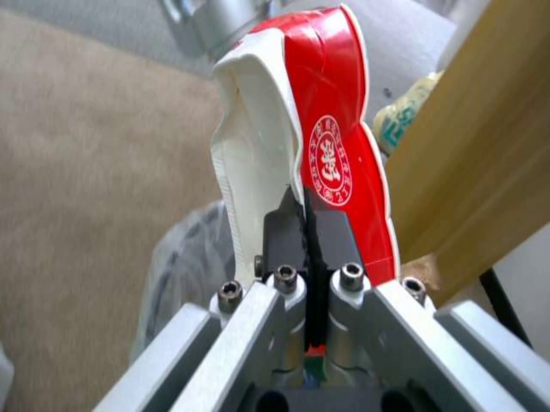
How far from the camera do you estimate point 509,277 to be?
90.1 cm

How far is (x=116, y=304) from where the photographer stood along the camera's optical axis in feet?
1.909

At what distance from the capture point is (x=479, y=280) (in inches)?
38.61

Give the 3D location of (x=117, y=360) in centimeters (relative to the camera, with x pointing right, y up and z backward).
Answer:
(-30.8, -22.6, -53.7)

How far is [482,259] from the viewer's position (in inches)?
27.19

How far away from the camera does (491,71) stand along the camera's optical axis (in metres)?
0.381

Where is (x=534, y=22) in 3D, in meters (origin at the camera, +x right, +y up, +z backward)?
(0.321, 0.172, -0.345)

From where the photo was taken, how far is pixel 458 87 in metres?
0.392

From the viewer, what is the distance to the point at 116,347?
0.546m

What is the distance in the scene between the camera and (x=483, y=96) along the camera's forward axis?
40.4 cm

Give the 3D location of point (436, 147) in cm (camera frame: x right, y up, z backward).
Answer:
(26.6, 7.3, -45.7)

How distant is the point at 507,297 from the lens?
90.0 centimetres
